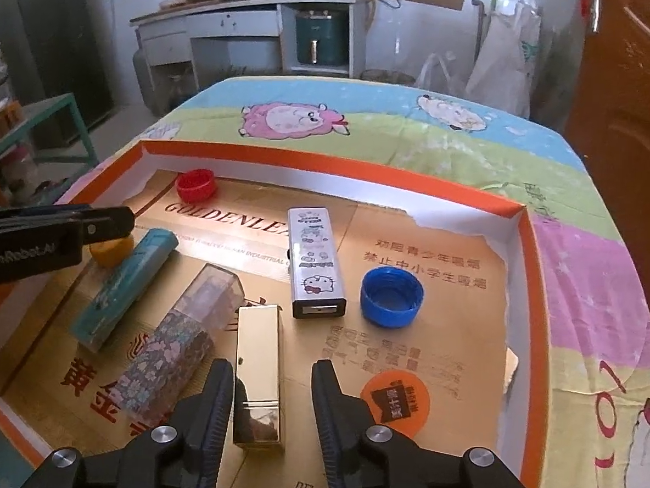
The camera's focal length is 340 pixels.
Q: The teal case seen at (127, 284) should sit in the middle of the final image. Trimming is not allowed, only adding canvas: which side, left or right?
A: right
B: left
A: B
Q: Where would the shallow cardboard tray seen at (525, 246) land, bottom or top, once the image is given a quarter-turn clockwise?
A: top
B: bottom
A: B
Q: If a marble started at the red cap seen at (197, 186) and rolled straight toward the right edge of the photo, would it cross the photo's centre line?
A: yes
B: no
A: A
